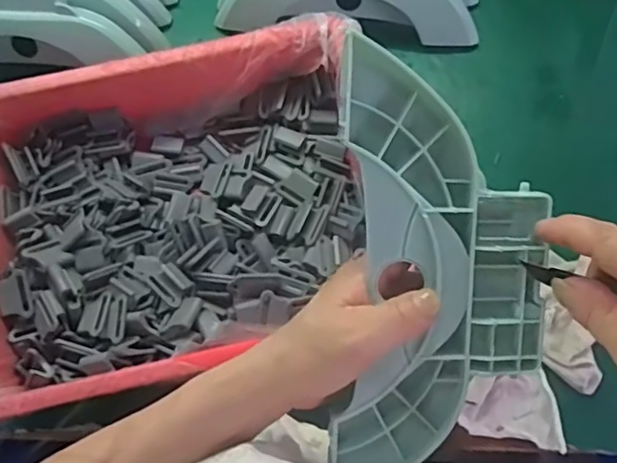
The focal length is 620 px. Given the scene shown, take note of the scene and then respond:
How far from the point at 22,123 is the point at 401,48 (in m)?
0.360

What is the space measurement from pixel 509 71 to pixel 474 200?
12.63 inches

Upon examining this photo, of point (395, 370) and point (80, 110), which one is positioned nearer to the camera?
point (395, 370)

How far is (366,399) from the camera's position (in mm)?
339

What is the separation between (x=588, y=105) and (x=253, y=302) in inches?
14.35

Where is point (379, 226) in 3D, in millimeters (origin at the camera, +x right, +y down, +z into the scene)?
(37, -3, 322)

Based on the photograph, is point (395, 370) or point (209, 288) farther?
point (209, 288)

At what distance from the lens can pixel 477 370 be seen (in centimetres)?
33.8

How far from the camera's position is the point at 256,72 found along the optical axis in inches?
20.88

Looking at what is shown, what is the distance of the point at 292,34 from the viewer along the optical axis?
0.513 meters

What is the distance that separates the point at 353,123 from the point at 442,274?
93 millimetres

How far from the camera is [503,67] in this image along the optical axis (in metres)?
0.591

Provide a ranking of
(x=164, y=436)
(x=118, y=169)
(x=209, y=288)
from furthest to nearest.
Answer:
(x=118, y=169) > (x=209, y=288) > (x=164, y=436)

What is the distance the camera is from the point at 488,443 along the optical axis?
52.1 centimetres

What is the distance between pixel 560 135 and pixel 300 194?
0.254 metres

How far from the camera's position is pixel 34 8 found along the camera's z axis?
1.782ft

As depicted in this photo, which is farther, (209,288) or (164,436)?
(209,288)

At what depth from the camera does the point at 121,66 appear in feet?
1.703

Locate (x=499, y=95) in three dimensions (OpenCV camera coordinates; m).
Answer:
(0.184, -0.131, 0.583)

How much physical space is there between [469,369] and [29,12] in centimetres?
47.8

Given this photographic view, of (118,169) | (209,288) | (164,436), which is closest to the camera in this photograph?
(164,436)

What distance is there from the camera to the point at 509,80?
0.587m

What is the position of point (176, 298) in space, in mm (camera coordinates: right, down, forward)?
(-107, 53, 508)
